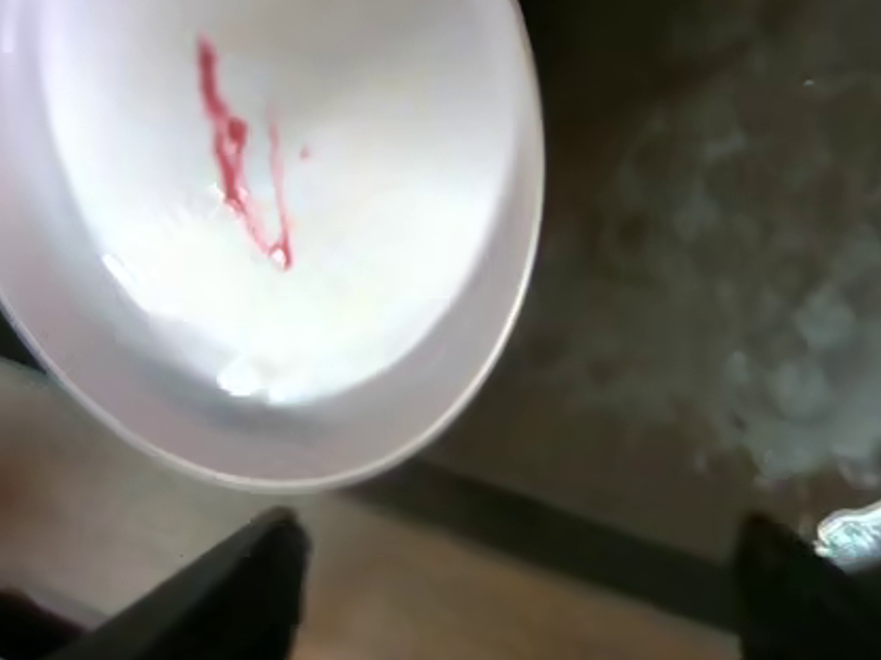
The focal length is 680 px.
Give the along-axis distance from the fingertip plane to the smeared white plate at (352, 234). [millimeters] 110 mm
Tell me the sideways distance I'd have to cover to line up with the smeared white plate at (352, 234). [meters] 0.046 m to the left
